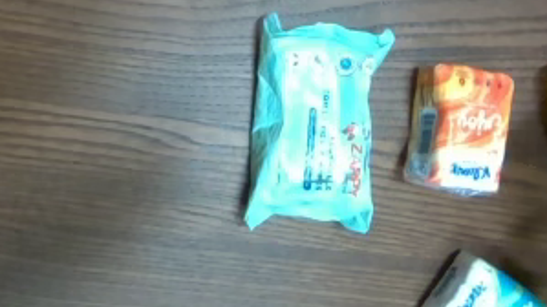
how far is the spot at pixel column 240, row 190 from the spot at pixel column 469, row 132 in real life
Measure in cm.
14.2
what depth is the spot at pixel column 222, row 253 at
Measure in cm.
37.8
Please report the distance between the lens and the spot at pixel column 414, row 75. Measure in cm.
40.0
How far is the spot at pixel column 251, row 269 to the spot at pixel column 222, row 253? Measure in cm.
2.2
